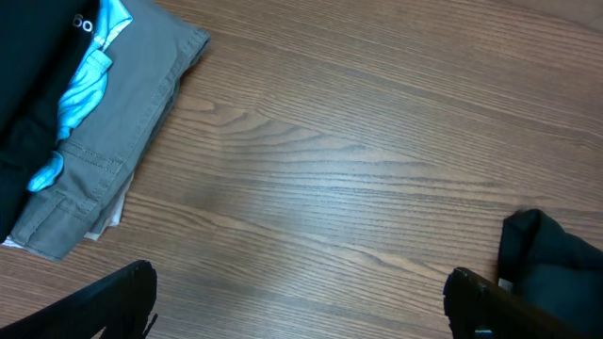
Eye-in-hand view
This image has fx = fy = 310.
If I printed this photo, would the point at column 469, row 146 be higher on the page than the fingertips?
yes
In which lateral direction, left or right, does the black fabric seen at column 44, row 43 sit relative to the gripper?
left
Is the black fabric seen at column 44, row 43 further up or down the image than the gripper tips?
up
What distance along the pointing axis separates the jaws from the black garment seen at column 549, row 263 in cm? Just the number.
20
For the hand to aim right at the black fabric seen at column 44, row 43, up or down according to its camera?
up
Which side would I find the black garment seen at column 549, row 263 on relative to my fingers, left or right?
right
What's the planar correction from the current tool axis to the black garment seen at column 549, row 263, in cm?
29 right, 18 down
